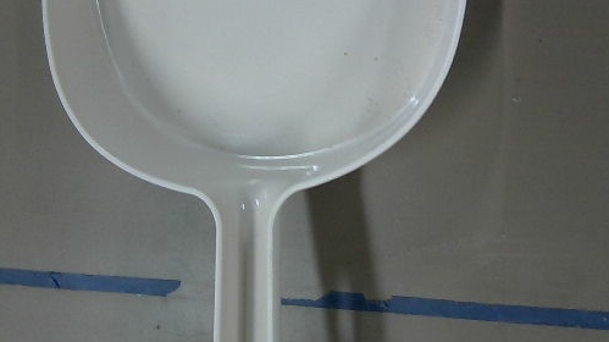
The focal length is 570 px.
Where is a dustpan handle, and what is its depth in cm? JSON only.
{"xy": [245, 277], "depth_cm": 26.1}
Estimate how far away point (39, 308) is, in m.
0.336
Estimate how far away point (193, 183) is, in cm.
28.3
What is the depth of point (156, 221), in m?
0.327
